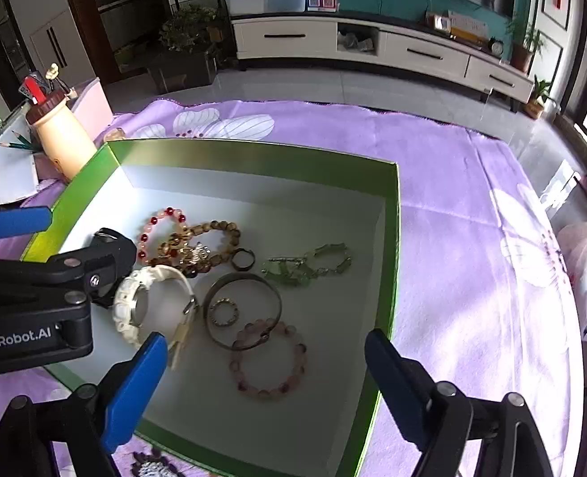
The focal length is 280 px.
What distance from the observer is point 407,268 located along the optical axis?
22.0 centimetres

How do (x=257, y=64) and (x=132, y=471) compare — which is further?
(x=257, y=64)

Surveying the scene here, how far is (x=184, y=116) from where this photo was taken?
1.241 feet

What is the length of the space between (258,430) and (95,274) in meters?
0.139

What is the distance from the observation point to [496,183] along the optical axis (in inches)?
11.31

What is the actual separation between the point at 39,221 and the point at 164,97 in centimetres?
166.8

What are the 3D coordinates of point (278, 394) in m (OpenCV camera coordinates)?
(-0.008, 0.103, 0.162)

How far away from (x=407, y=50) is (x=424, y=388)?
180.4cm

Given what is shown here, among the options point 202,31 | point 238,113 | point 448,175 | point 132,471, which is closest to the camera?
point 132,471

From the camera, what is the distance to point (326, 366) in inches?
6.82

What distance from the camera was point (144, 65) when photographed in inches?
74.16

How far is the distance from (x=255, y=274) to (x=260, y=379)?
0.263 feet

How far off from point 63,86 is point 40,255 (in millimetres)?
305

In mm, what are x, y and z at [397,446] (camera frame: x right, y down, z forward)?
(77, 140, 139)

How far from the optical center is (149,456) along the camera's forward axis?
131 millimetres

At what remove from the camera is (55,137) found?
239 mm

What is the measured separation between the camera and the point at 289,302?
202 mm

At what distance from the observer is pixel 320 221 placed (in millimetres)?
243

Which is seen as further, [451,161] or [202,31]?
[202,31]

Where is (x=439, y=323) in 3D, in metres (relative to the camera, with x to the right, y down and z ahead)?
(0.118, 0.065, 0.191)

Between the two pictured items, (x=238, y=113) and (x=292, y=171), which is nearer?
(x=292, y=171)

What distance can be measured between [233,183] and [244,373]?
0.530 feet

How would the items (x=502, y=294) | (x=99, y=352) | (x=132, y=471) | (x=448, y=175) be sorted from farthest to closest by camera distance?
(x=448, y=175)
(x=502, y=294)
(x=99, y=352)
(x=132, y=471)
